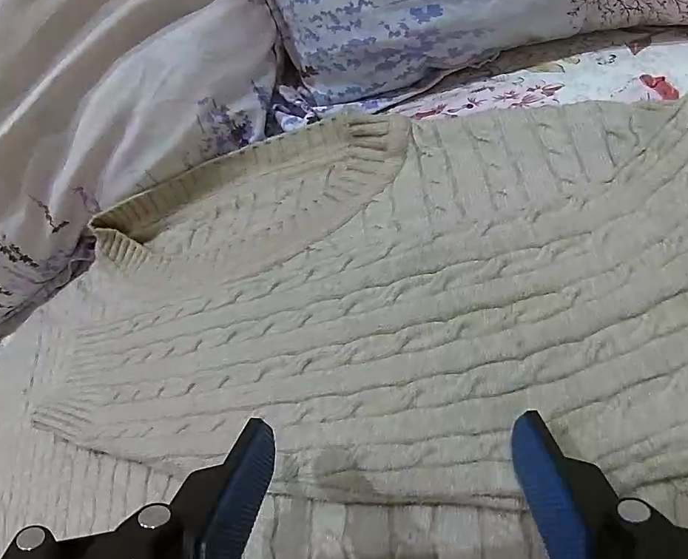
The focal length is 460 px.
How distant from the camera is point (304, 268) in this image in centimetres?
20.6

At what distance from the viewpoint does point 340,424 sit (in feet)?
0.498

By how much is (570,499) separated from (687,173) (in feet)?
0.438

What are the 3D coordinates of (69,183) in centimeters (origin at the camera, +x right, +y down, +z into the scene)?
(-18.4, -6.5, 26.0)

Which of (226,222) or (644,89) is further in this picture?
(226,222)

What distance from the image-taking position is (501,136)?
197 mm

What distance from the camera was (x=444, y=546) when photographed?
11.2 centimetres

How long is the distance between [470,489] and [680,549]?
2.82 inches

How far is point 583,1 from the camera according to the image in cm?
19.7

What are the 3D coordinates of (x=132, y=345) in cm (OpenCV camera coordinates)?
(-12.0, 3.5, 23.6)

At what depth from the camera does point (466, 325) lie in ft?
0.497

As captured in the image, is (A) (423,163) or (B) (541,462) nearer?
(B) (541,462)

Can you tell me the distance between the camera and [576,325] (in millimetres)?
132

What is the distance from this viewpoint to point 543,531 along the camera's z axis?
0.082 metres

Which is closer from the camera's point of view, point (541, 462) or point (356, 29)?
point (541, 462)

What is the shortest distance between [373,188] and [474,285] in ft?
0.264

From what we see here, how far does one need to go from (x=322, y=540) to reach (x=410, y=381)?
0.061 m
